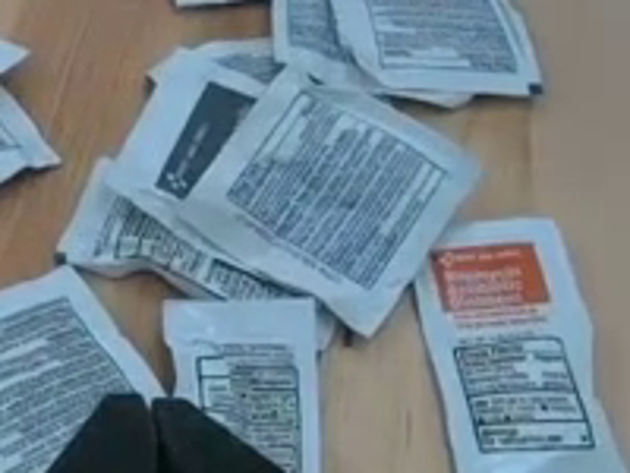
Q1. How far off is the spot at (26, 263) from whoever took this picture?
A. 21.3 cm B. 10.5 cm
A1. A

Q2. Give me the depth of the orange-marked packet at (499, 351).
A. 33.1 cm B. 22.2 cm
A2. B

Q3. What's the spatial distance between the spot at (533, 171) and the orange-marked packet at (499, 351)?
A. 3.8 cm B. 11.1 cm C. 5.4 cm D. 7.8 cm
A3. C

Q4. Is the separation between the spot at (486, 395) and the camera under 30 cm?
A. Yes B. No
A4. A

